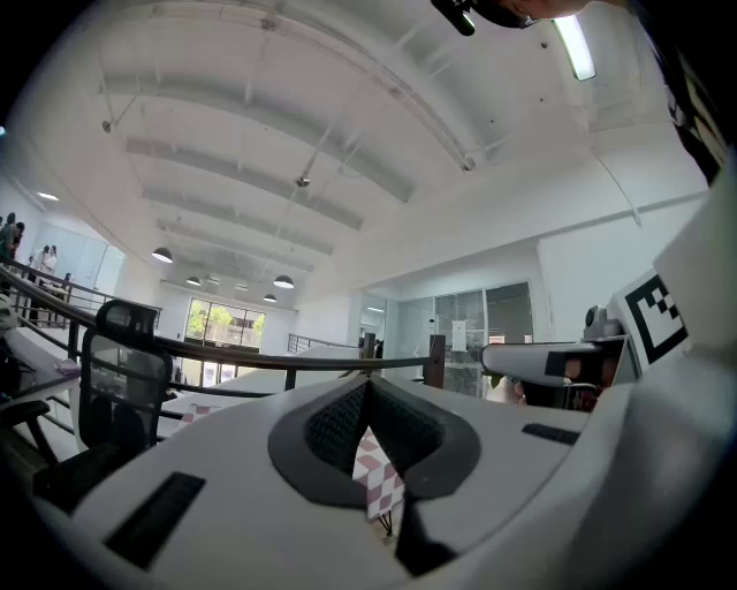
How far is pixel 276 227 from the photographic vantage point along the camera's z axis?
4298mm

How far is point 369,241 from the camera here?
3.639m

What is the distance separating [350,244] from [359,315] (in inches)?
70.29

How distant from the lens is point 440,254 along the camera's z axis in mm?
2143

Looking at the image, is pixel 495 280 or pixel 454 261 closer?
pixel 454 261

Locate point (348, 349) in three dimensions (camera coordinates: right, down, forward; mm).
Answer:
(-335, 987, 2907)

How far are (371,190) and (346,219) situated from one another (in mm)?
1126

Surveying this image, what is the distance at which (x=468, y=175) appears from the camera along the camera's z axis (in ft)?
6.483

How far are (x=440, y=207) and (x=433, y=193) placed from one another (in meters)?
0.380

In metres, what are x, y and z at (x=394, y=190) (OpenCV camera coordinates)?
(0.455, -1.743, 2.696)

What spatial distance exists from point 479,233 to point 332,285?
3.664 metres

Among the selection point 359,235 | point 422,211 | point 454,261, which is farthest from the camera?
point 359,235

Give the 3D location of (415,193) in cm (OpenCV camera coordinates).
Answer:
(83.4, -175.7, 275.4)

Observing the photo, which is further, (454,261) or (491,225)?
(454,261)

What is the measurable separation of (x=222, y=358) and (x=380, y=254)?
9.491 feet

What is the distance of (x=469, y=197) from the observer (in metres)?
1.928

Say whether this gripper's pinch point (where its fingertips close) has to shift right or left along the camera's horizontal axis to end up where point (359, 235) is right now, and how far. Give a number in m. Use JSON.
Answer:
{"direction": "left", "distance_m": 0.194}

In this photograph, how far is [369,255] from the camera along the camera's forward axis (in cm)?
351.7

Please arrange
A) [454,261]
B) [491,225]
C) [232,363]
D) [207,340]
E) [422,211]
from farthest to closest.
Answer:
[207,340] → [422,211] → [454,261] → [491,225] → [232,363]

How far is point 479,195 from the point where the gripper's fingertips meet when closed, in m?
2.558

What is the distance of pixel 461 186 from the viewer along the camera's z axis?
2.053 metres

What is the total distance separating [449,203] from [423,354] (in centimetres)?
347.6

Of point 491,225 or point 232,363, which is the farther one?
point 491,225

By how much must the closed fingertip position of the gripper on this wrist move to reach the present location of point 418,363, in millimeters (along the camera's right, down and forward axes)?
(513, 673, 1557)

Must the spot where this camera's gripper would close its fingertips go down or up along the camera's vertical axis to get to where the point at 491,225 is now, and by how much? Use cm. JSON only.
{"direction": "up", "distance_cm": 81.9}

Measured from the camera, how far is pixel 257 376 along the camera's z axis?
1.978 m

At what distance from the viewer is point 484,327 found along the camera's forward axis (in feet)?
10.488
